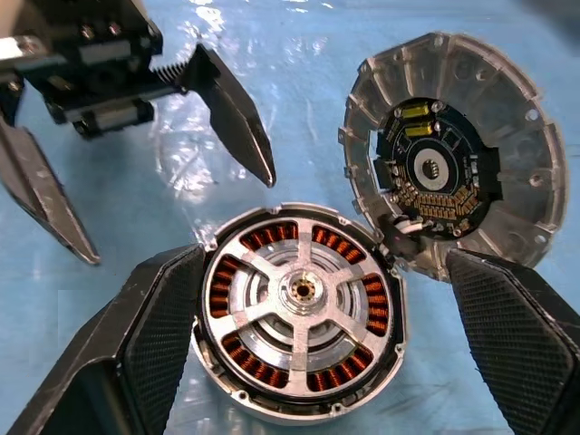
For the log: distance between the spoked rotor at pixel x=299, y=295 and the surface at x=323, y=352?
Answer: 2.4 cm
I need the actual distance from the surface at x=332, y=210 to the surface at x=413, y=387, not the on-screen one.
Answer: 8.9 cm
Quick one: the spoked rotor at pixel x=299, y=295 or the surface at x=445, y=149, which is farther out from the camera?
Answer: the spoked rotor at pixel x=299, y=295
